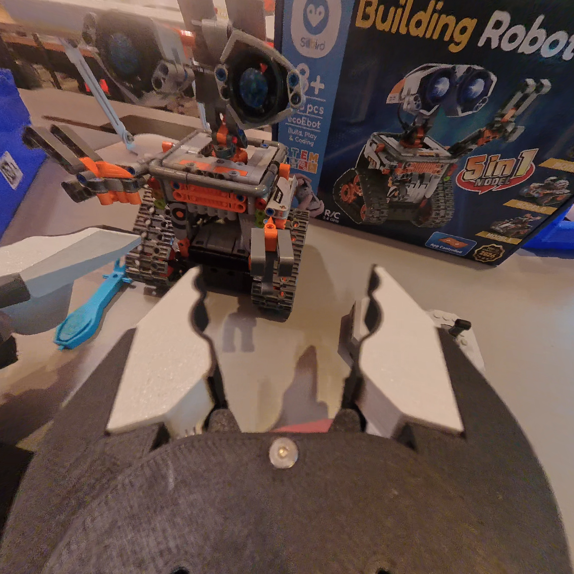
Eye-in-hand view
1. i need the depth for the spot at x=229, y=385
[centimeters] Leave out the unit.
19.0
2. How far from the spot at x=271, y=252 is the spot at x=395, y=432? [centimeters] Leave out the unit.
11.9
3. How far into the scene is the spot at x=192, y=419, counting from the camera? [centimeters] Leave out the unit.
6.7
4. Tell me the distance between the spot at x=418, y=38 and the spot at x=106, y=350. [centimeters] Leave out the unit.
35.7
